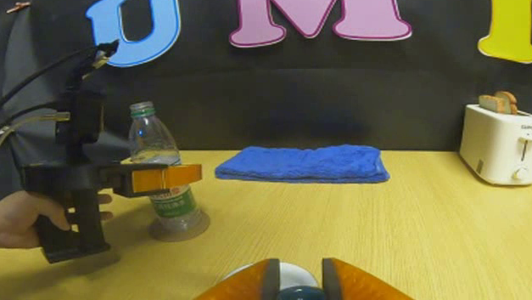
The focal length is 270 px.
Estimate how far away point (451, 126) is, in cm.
59.5
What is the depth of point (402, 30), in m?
0.487
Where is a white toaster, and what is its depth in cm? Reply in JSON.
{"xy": [502, 145], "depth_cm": 39.7}
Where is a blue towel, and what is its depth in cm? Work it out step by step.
Location: (348, 162)
Edge pixels: (221, 164), (382, 164)
Apparent span = 382 − 221 = 161 px
Real span ≈ 36.2 cm
Depth = focal length × real span ÷ apparent span = 270 × 36.2 ÷ 161 = 60.7 cm
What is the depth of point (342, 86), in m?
0.586
